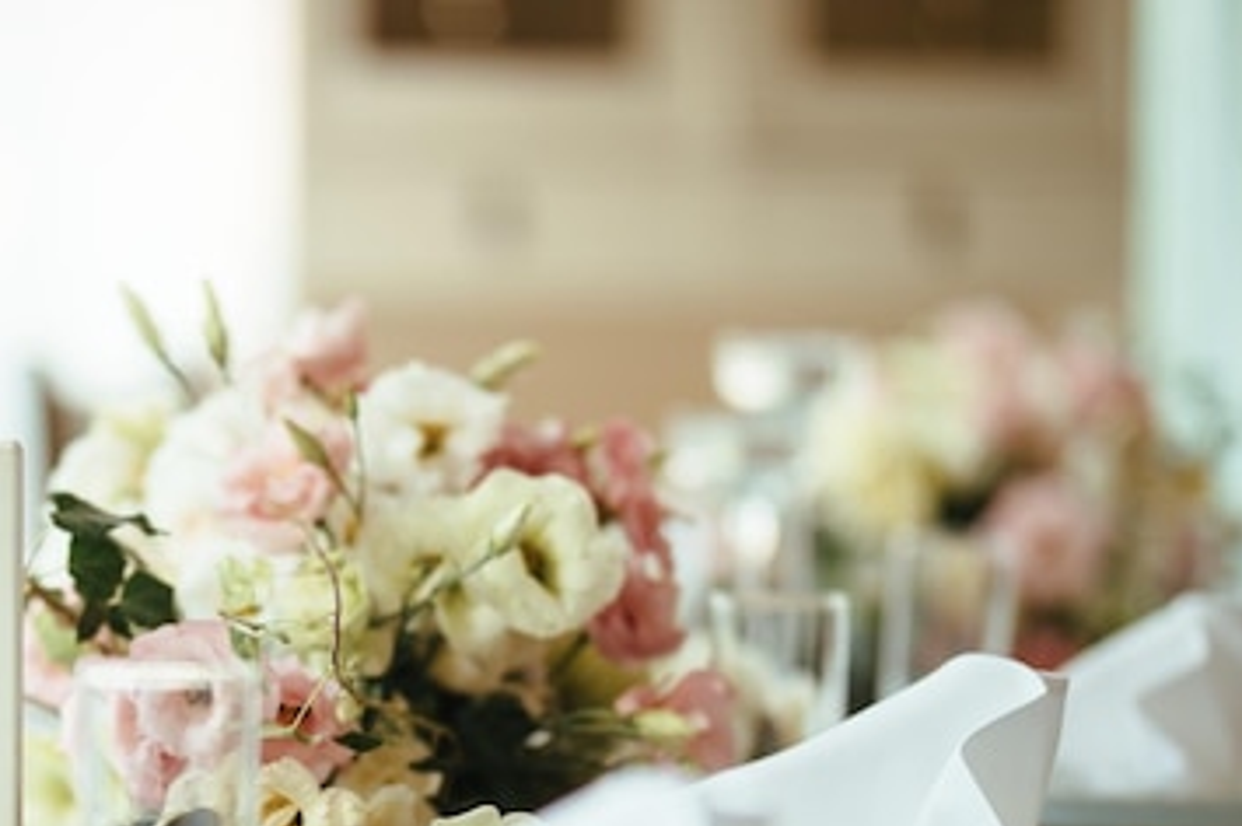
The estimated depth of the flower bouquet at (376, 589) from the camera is 222.0 cm.
